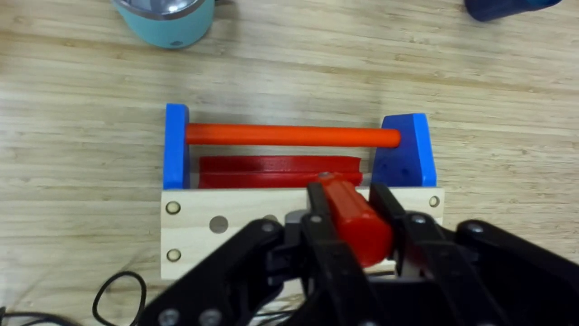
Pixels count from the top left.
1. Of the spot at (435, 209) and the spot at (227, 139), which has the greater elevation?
spot at (435, 209)
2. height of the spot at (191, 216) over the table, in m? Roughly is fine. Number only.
0.13
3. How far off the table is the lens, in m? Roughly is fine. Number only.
0.38
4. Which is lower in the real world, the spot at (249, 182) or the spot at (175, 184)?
spot at (249, 182)
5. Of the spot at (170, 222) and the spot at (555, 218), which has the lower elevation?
spot at (555, 218)
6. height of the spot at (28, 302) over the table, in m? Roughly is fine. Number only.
0.00
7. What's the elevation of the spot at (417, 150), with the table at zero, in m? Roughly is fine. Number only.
0.10
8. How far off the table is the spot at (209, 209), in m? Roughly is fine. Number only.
0.13
